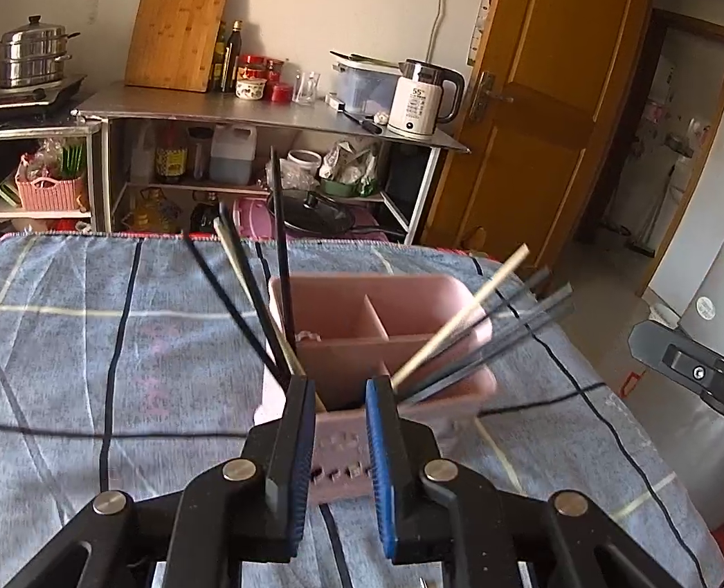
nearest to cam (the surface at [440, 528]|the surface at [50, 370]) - the surface at [440, 528]
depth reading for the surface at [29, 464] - 23.1 cm
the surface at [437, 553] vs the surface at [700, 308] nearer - the surface at [437, 553]
